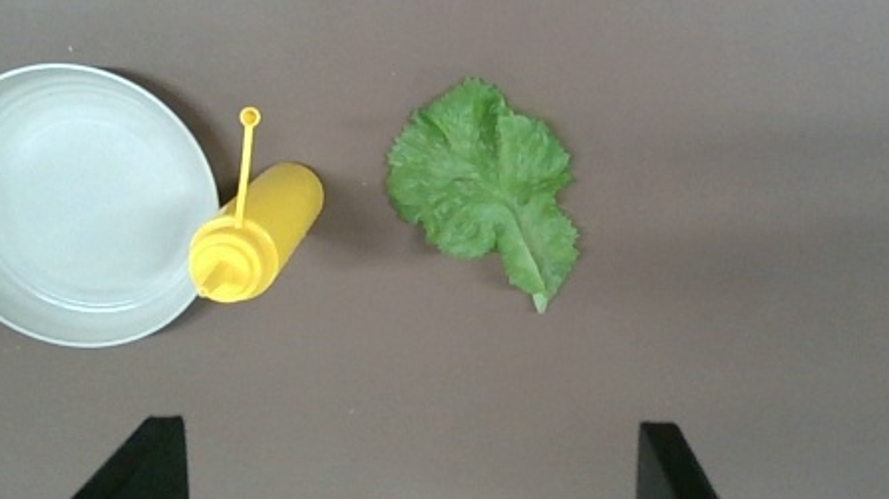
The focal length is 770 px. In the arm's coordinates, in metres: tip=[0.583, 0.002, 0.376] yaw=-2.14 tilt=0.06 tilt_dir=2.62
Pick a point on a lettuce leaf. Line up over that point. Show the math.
Lettuce leaf: at (480, 167)
Spot straight below the gripper: (447, 152)
Offset right in the picture ≈ 0.023 m
Offset up in the picture ≈ -0.012 m
Picture right, in the arm's axes = (cos(yaw), sin(yaw)) = (cos(-2.14), sin(-2.14)) = (-0.539, -0.842)
Picture up, in the arm's axes = (-sin(yaw), cos(yaw)) = (0.842, -0.539)
Move = offset right × picture right + offset up × picture up = 0.023 × (-0.539, -0.842) + (-0.012) × (0.842, -0.539) = (-0.023, -0.013) m
Goal = tip + move = (0.583, 0.002) + (-0.023, -0.013) = (0.560, -0.011) m
Distance to move = √((-0.023)² + (-0.013)²) = 0.026 m
Lined up before the move (within 0.02 m)? 0.026 ≥ 0.02, so no
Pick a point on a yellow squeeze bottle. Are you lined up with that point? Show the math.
Yellow squeeze bottle: at (247, 245)
Spot straight below the gripper: (447, 152)
Offset right in the picture ≈ -0.099 m
Offset up in the picture ≈ -0.024 m
Picture right, in the arm's axes = (cos(yaw), sin(yaw)) = (cos(-2.14), sin(-2.14)) = (-0.539, -0.842)
Picture up, in the arm's axes = (-sin(yaw), cos(yaw)) = (0.842, -0.539)
Move = offset right × picture right + offset up × picture up = -0.099 × (-0.539, -0.842) + (-0.024) × (0.842, -0.539) = (0.033, 0.096) m
Goal = tip + move = (0.583, 0.002) + (0.033, 0.096) = (0.616, 0.098) m
Distance to move = √(0.033² + 0.096²) = 0.102 m
Lined up (within 0.02 m)? 0.102 ≥ 0.02, so no
